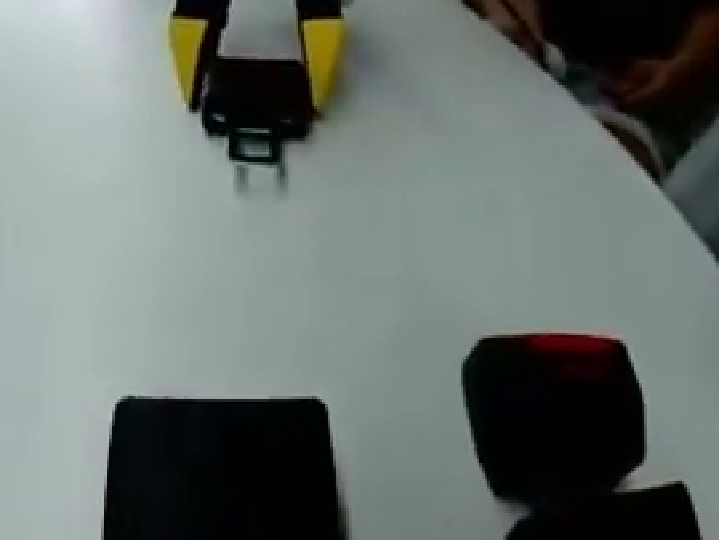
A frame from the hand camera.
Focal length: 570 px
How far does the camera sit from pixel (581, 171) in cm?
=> 29.9 cm or so.
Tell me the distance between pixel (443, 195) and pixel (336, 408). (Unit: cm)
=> That's roughly 12.3 cm.
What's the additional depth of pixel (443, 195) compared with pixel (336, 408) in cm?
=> Depth difference is 8.9 cm.
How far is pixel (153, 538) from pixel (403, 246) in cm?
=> Just about 15.1 cm.
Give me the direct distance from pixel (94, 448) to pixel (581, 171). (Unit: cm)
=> Looks like 27.8 cm.
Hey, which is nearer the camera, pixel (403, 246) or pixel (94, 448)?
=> That would be pixel (94, 448).
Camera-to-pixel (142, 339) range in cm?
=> The depth is 16.3 cm.
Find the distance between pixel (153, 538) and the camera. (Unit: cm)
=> The depth is 9.0 cm.
